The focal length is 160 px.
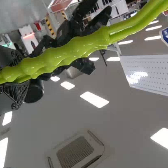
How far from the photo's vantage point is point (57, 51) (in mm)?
122

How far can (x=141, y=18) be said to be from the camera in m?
0.111

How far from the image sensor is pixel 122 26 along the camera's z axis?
0.115 m

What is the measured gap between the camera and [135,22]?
112 mm

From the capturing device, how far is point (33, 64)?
0.124 metres
